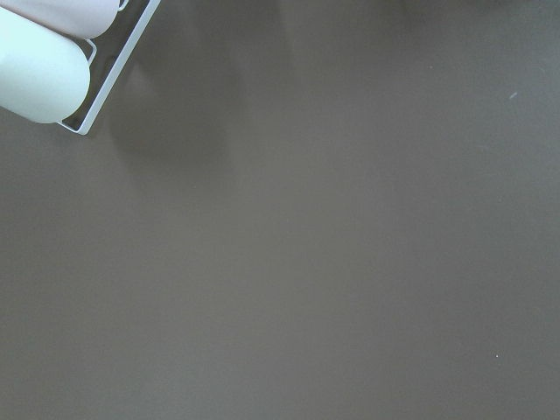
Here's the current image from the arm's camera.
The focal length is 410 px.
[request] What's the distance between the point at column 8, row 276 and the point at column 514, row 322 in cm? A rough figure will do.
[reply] approx. 51 cm
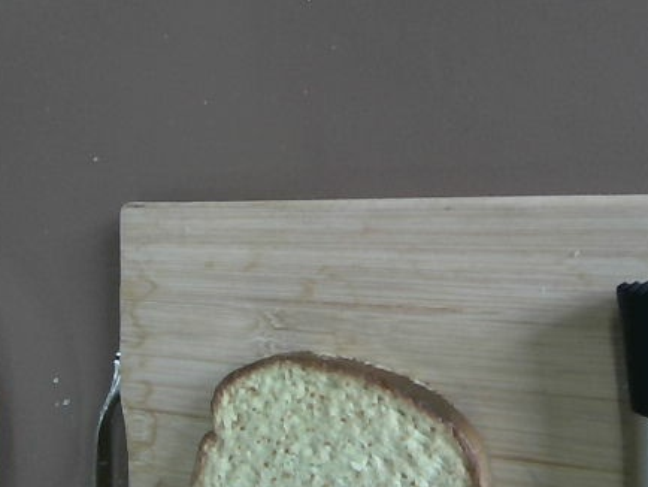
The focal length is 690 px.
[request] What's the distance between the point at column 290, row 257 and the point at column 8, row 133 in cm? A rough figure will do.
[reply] approx. 18 cm
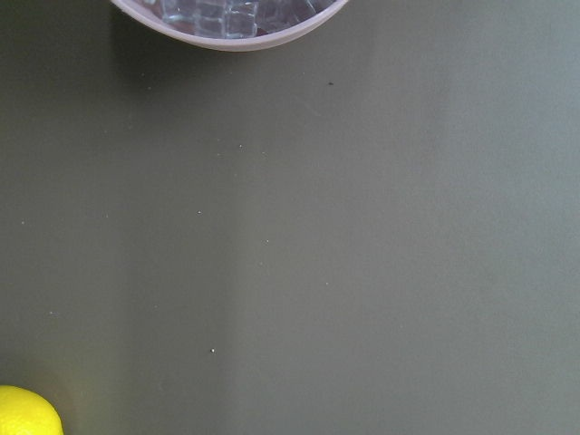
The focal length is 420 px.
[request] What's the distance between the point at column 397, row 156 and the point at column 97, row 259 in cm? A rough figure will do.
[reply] approx. 26 cm
